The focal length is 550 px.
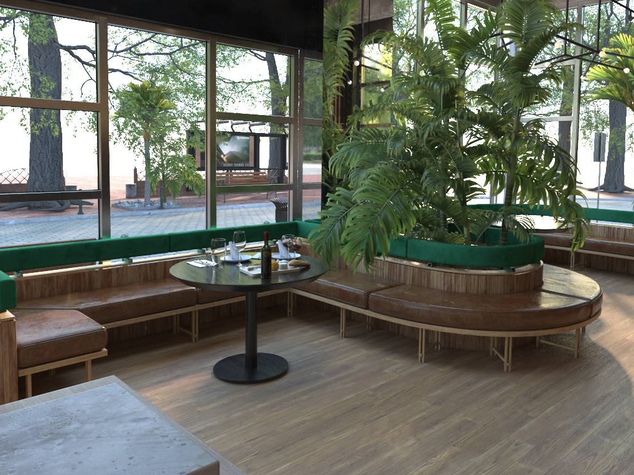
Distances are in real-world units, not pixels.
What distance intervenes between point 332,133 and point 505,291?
239 centimetres

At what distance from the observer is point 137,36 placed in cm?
467

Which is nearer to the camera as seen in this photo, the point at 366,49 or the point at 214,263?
the point at 214,263

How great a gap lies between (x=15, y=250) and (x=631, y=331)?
5072 millimetres

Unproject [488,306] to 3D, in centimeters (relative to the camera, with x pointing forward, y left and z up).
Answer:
(396, -124, -50)

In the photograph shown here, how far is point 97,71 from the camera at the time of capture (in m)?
4.50

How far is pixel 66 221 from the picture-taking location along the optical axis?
14.9ft

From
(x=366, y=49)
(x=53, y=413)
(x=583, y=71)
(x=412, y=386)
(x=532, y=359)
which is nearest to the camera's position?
(x=53, y=413)

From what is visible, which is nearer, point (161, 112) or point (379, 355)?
point (379, 355)

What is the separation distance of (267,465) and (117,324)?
184cm

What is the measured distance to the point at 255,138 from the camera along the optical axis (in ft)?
18.2

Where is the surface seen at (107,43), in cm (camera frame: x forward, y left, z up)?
(447, 167, 155)

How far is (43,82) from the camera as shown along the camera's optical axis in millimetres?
4284

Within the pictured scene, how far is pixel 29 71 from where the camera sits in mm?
4215

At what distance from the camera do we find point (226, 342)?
4.70 m

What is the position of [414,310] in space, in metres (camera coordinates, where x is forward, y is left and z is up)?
(4.10, -0.73, -0.54)

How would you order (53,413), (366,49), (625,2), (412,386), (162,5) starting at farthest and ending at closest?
(625,2)
(366,49)
(162,5)
(412,386)
(53,413)

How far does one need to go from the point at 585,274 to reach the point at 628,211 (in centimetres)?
105

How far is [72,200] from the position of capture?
4.54 meters

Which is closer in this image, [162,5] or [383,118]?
[162,5]

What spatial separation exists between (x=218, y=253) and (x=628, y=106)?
20.3ft

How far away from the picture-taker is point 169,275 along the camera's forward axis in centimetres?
494

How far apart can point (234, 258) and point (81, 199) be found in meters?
1.38
